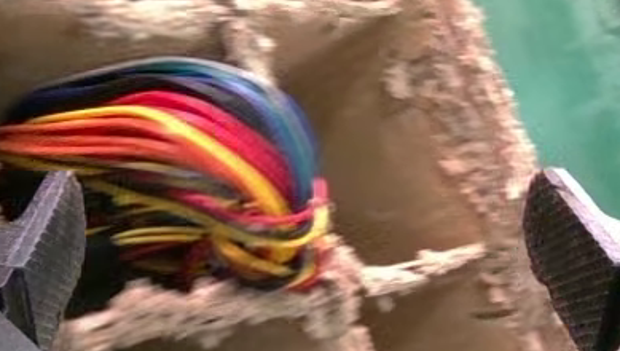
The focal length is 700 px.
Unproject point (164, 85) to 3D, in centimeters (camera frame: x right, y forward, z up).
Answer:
(-3.8, 17.8, 2.3)

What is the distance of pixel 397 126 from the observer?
28.5 centimetres

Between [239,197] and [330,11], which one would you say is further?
[330,11]

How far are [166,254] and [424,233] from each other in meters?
0.119

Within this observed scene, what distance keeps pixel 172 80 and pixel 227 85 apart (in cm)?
1.4

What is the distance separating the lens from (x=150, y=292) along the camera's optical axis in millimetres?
163

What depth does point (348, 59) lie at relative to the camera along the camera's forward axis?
0.292m

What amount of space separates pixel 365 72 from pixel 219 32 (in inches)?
3.77

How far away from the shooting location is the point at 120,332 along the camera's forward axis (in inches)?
5.98

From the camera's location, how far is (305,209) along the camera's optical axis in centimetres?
18.0

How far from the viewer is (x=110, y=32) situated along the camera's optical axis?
187mm

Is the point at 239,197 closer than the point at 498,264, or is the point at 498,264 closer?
the point at 239,197

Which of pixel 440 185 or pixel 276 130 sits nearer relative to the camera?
pixel 276 130

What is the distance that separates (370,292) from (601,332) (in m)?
0.104

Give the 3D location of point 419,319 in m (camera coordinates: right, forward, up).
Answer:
(0.042, 0.279, -0.056)

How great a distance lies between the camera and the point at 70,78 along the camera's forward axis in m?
0.189

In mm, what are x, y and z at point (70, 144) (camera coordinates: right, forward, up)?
(-63, 177, 8)

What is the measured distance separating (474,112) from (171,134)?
5.45 inches

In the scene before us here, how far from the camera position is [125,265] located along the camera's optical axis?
0.196 m

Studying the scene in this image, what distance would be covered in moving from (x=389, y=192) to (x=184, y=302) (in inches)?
5.44

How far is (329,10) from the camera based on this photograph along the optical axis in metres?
0.253
